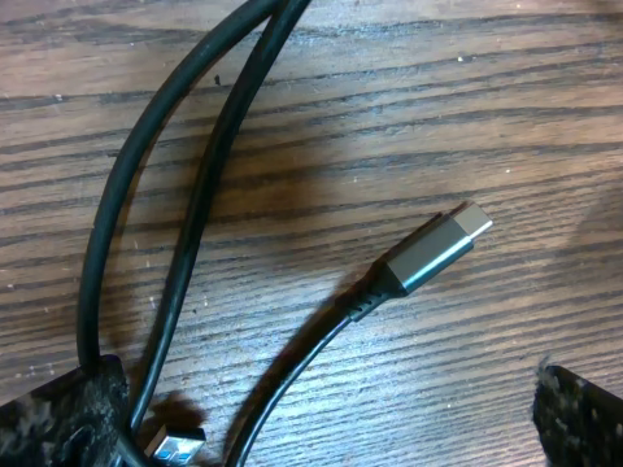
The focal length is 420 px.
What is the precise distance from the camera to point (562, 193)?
4.40 inches

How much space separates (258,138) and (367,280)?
45 millimetres

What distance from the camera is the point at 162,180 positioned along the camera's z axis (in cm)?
10.0

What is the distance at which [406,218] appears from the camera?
0.109 m

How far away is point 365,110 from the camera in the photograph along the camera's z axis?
10.1 centimetres

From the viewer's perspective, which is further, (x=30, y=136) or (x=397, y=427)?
(x=397, y=427)

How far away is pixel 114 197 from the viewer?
9.8 cm

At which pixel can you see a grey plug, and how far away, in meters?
(439, 247), 0.103 meters

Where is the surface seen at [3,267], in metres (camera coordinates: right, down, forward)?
(-0.072, 0.008, 0.102)

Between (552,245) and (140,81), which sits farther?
(552,245)

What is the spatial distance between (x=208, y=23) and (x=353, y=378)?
0.098 meters

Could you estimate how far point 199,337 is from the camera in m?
0.112

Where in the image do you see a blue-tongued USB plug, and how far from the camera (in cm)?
(175,446), 11.2 cm

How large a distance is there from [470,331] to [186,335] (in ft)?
0.260

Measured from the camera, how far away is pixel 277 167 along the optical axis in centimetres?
10.2

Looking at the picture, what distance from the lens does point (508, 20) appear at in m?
0.098

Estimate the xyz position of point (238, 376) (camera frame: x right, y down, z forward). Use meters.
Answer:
(-0.020, 0.039, 0.116)

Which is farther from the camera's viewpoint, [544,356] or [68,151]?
[544,356]

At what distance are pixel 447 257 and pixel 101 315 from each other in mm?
87
